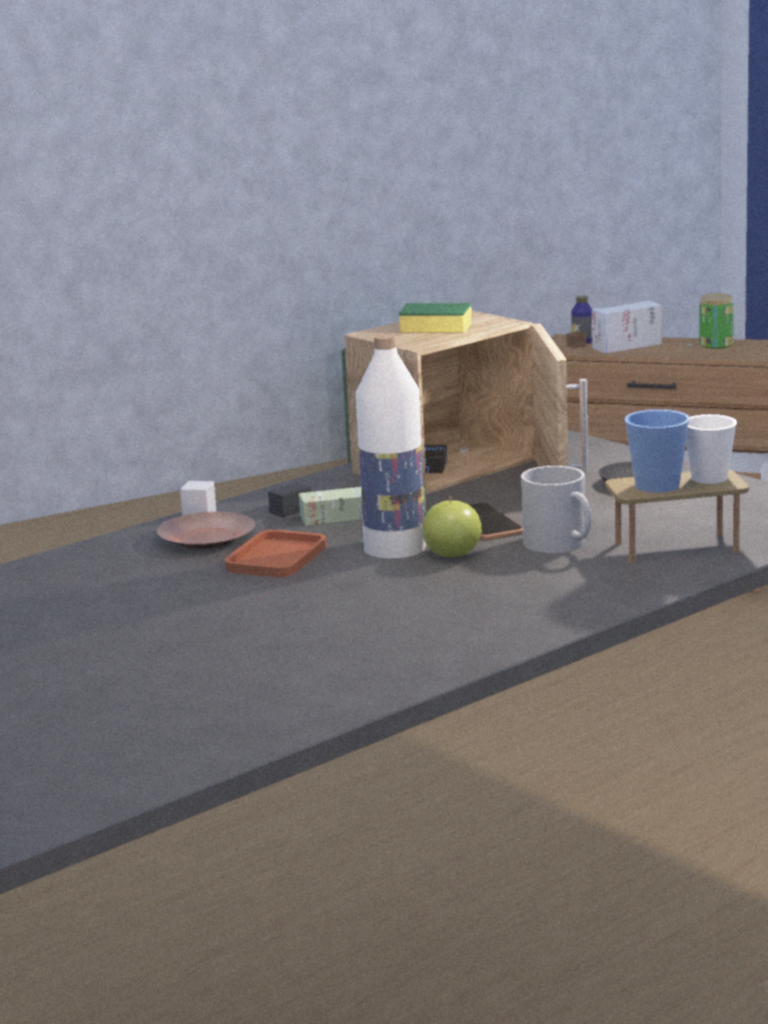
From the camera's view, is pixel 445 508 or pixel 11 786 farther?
pixel 445 508

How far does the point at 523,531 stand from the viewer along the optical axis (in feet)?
9.375

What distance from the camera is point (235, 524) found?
9.773 ft

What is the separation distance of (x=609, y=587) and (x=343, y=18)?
3.406m

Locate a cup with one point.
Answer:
(657, 448)

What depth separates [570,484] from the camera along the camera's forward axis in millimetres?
2801

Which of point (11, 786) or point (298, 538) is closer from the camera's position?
point (11, 786)

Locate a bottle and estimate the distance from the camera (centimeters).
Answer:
(390, 455), 278.8 centimeters

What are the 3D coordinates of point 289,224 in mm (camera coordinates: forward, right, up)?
(5807, -274, 832)

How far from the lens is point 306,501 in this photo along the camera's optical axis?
297.9cm

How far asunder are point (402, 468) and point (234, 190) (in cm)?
306.0

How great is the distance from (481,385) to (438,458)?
18.8 cm

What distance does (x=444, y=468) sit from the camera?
3209 millimetres

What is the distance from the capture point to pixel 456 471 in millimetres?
3191

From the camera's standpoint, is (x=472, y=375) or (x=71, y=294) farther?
(x=71, y=294)

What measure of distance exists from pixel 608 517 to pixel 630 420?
0.227 meters

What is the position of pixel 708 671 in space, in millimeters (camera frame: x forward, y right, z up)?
(4439, 718, -353)

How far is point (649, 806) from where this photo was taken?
12.601 ft

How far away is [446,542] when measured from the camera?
2.790 metres
